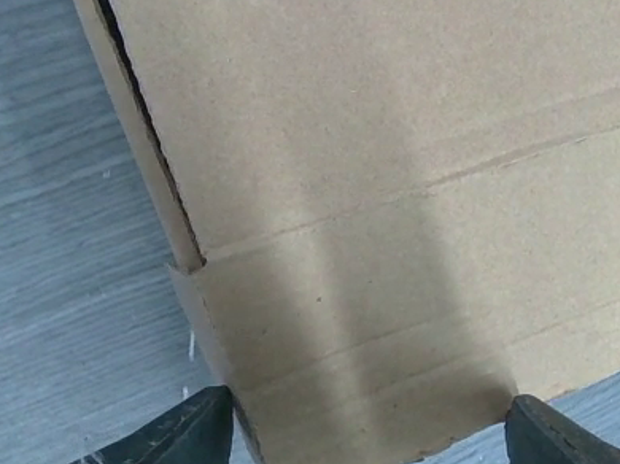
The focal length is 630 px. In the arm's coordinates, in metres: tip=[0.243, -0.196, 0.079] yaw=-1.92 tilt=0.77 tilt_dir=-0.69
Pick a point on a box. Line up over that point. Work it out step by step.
Box: at (458, 175)
Spot straight below the gripper: (363, 396)
Gap right in the image ~ 0.019 m
Gap up in the image ~ 0.051 m
Image right, in the arm's axes = (cos(yaw), sin(yaw)) = (cos(-1.92), sin(-1.92)) = (-0.342, -0.940)
Image up, in the arm's axes = (-sin(yaw), cos(yaw)) = (0.940, -0.342)
Move = gap right * image right + gap up * image up = 0.019 * (-0.342, -0.940) + 0.051 * (0.940, -0.342) = (0.041, -0.035) m
Target = tip + move = (0.243, -0.196) + (0.041, -0.035) = (0.284, -0.231) m
Distance to move = sqrt(0.041**2 + (-0.035)**2) = 0.054 m
Lined up already (within 0.02 m)? 0.054 >= 0.02, so no
